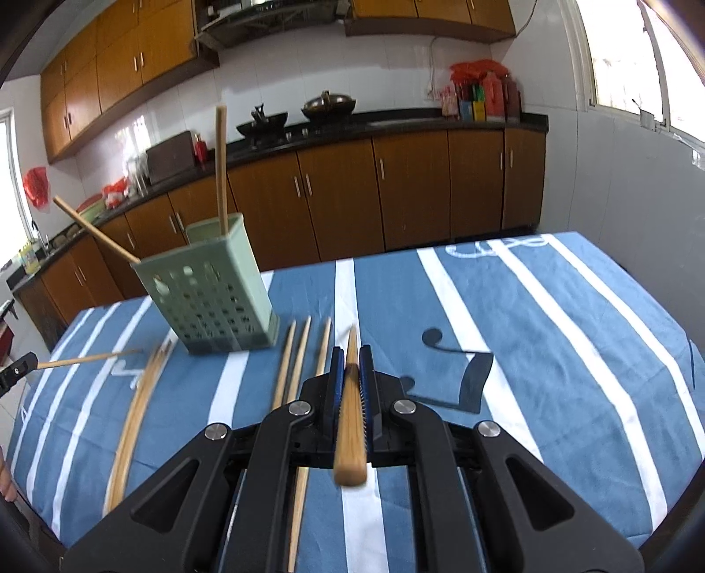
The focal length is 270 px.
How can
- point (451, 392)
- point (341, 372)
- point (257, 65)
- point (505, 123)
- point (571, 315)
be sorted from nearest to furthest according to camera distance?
1. point (341, 372)
2. point (451, 392)
3. point (571, 315)
4. point (505, 123)
5. point (257, 65)

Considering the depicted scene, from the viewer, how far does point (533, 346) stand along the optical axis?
0.244 m

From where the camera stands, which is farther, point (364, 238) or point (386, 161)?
point (364, 238)

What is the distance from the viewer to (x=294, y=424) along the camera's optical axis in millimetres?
72

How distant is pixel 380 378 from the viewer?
9.8 cm

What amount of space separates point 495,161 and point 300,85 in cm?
135.3

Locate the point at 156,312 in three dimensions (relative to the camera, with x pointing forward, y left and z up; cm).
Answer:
(39.8, 35.5, -4.8)

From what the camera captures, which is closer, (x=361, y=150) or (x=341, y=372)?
(x=341, y=372)

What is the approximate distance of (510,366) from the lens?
23.1 cm

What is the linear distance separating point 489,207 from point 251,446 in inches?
69.90

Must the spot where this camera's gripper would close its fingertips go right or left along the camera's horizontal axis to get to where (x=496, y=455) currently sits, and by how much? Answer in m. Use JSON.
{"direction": "right", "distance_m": 0.037}

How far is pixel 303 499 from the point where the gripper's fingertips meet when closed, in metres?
0.137

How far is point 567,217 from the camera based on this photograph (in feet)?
4.214

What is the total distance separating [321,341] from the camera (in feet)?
0.994

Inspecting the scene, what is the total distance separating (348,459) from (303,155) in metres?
1.390

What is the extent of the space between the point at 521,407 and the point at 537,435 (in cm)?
3.2

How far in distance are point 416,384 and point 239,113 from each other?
6.514ft

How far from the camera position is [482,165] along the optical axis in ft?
4.416

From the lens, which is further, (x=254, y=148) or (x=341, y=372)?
(x=254, y=148)

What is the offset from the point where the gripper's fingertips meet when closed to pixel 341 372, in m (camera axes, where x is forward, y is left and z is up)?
(-0.025, 0.006, 0.002)

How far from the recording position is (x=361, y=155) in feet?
4.181

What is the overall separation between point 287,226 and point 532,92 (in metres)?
1.866

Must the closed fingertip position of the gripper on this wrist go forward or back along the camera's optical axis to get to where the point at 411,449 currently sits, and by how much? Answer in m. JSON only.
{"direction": "back", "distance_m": 0.064}

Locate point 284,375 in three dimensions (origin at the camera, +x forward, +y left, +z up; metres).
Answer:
(0.264, 0.070, -0.092)

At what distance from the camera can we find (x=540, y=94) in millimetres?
1108

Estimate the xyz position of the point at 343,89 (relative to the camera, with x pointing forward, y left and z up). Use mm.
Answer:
(1502, 60, 1343)

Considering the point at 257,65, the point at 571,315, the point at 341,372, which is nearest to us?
the point at 341,372
